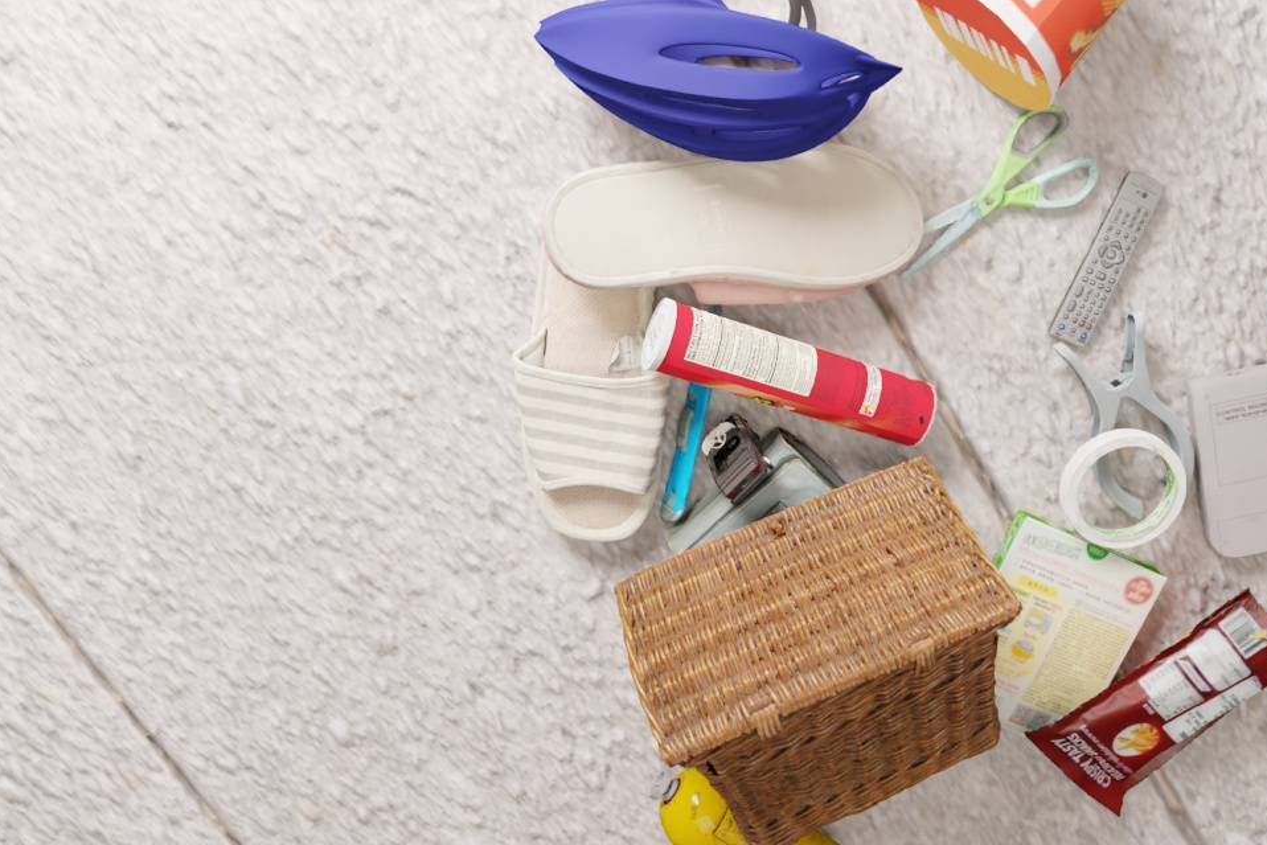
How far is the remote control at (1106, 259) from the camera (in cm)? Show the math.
Edges: (1148, 176), (1064, 341)
Real size across the line of sight ≈ 14.1 cm
Size in the image = √((1148 - 1064)² + (341 - 176)²) = 185 px
Focal length ≈ 1210 px
Depth = focal length × real size / size in the image = 1210 × 14.1 / 185 = 92.2 cm
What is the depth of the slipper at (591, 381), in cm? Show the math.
Edges: (610, 289), (572, 538)
Real size across the line of sight ≈ 18.5 cm
Size in the image = √((610 - 572)² + (538 - 289)²) = 252 px
Depth = focal length × real size / size in the image = 1210 × 18.5 / 252 = 88.8 cm
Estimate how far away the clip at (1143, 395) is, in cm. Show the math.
Edges: (1064, 343), (1131, 516)
Real size across the line of sight ≈ 14.3 cm
Size in the image = √((1131 - 1064)² + (516 - 343)²) = 186 px
Depth = focal length × real size / size in the image = 1210 × 14.3 / 186 = 93.0 cm
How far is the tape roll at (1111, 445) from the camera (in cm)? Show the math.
Edges: (1059, 489), (1187, 489)
Real size across the line of sight ≈ 9.8 cm
Size in the image = 1187 - 1059 = 128 px
Depth = focal length × real size / size in the image = 1210 × 9.8 / 128 = 92.6 cm
